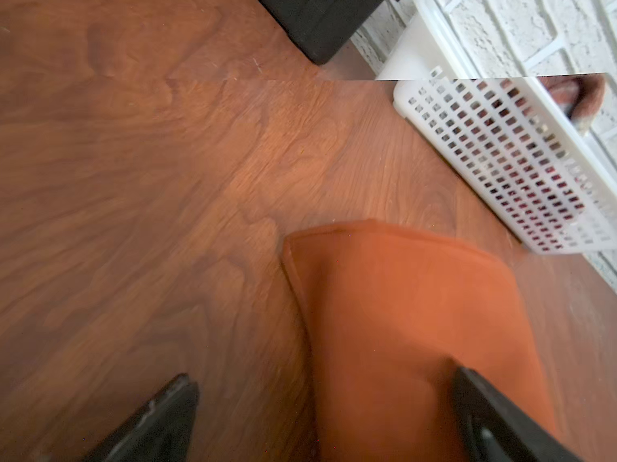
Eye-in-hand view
How close are the fingertips to the basket seen at 496,126, distance-wise?
288 millimetres from the fingertips.
